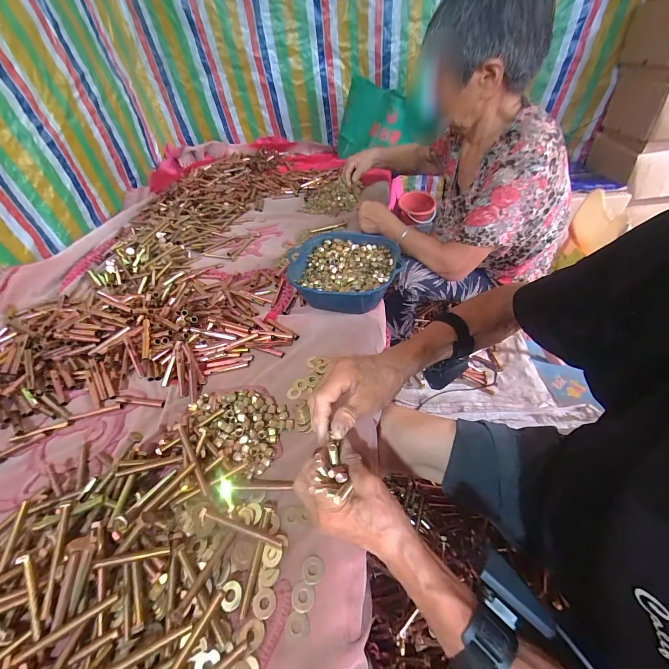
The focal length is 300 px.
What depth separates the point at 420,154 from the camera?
39.54 inches

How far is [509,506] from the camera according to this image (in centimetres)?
48.5

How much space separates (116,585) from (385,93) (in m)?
1.506

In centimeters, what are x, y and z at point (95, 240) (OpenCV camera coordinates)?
(-70.8, -27.8, 89.6)

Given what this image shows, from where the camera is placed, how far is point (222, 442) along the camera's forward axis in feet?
1.416

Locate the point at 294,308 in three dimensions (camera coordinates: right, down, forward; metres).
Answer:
(-0.085, -0.055, 0.649)

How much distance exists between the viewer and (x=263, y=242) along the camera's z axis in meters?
0.868

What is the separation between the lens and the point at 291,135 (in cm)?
128.0

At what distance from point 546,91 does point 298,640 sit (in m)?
1.701

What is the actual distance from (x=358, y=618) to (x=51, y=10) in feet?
4.923

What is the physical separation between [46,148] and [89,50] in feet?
1.260

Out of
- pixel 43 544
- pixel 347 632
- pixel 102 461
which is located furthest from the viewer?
pixel 102 461

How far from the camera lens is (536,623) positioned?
0.890ft

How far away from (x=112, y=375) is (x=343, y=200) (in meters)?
0.798

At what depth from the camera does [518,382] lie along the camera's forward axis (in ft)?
3.285

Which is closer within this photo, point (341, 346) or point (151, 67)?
point (341, 346)

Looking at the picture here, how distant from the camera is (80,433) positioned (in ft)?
1.570

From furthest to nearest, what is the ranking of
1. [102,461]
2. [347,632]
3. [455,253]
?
[455,253]
[102,461]
[347,632]

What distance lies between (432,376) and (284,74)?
1268 mm

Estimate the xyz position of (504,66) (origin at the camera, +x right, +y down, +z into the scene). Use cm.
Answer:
(31.5, -49.6, 56.0)

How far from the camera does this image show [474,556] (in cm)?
56.3

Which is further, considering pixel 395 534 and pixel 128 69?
pixel 128 69

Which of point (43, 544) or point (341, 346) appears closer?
point (43, 544)
